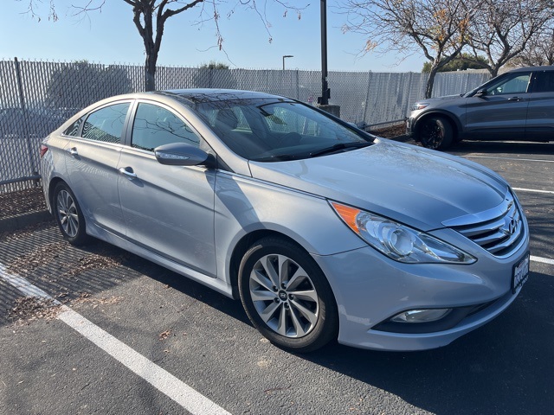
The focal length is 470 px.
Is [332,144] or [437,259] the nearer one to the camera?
[437,259]

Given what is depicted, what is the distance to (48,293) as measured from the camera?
4016 mm

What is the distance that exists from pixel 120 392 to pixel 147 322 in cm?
83

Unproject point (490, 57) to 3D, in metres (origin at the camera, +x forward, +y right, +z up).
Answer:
(19.19, 8.65, 6.09)

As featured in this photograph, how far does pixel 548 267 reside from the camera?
13.7 feet

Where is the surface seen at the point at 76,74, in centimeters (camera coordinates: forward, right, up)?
(715, -303, 201)

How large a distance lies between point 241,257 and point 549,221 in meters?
4.02

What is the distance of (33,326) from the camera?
349 centimetres

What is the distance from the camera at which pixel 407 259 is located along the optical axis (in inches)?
98.2

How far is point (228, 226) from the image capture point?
123 inches

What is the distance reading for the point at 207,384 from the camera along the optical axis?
2752 mm

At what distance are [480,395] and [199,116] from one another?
2608mm

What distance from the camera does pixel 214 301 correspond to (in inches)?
149

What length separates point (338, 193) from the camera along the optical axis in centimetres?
275

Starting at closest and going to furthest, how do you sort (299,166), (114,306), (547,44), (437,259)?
1. (437,259)
2. (299,166)
3. (114,306)
4. (547,44)

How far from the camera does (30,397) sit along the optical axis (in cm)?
269

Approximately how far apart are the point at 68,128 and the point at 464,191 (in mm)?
3950

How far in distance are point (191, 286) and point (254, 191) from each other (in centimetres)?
141

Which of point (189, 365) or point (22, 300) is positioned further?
point (22, 300)

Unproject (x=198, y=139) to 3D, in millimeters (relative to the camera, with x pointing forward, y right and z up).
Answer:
(3453, -571, 496)

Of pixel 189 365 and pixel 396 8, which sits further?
pixel 396 8

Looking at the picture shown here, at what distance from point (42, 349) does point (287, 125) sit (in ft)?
8.09

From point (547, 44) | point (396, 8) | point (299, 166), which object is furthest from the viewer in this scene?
point (547, 44)
